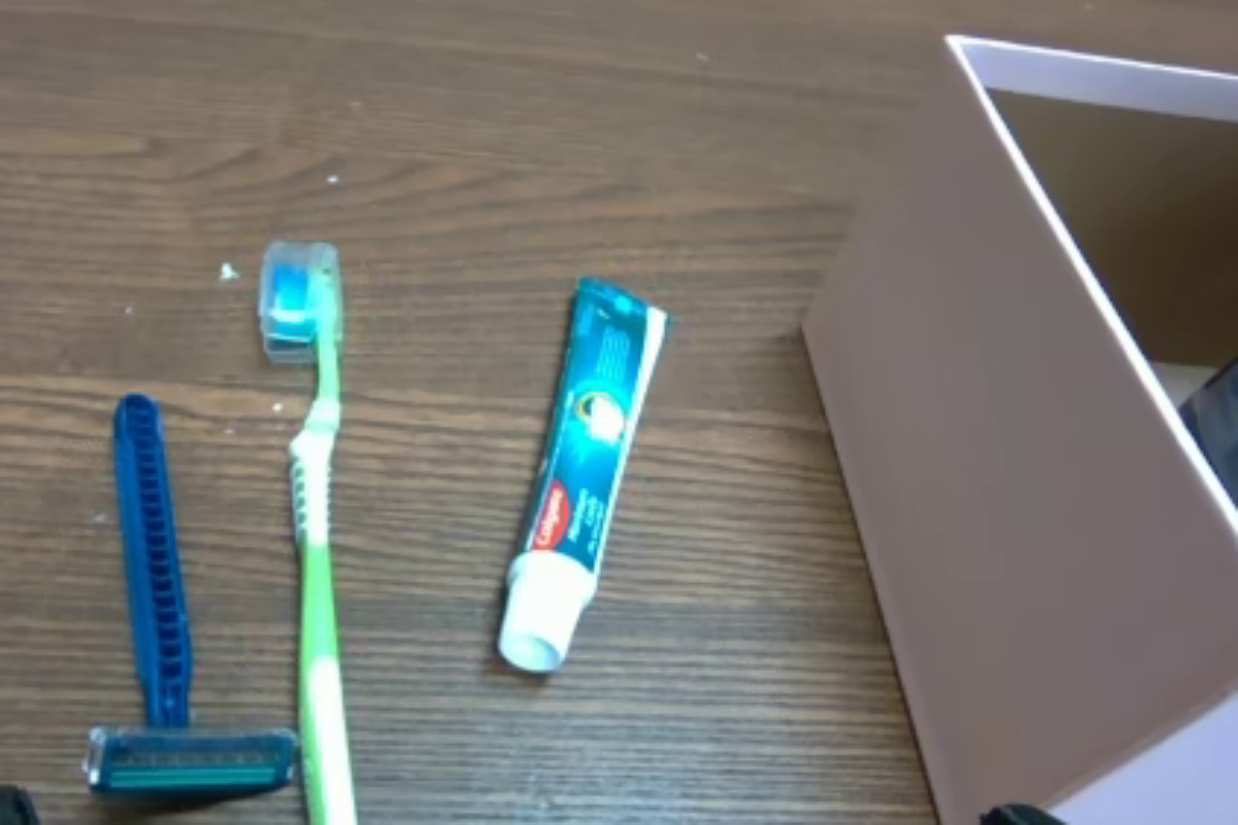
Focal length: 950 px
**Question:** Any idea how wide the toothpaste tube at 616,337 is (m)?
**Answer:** 0.020 m

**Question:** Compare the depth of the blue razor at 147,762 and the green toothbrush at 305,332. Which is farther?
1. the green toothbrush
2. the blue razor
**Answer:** 1.

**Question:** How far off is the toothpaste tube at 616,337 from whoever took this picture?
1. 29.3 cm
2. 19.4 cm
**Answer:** 1.

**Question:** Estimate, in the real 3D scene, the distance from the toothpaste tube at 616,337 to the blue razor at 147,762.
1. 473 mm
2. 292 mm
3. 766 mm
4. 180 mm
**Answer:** 4.

